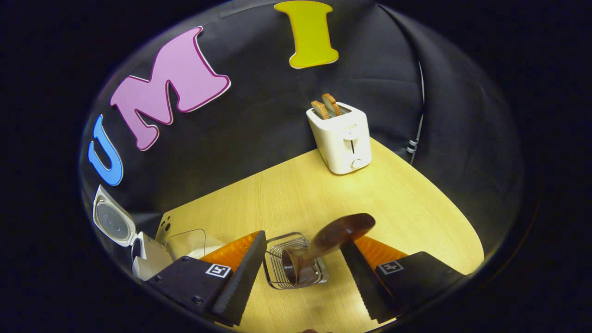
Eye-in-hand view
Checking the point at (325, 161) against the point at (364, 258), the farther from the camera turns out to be the point at (325, 161).
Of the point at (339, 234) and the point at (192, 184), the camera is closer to the point at (339, 234).
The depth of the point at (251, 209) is 40.5 cm.
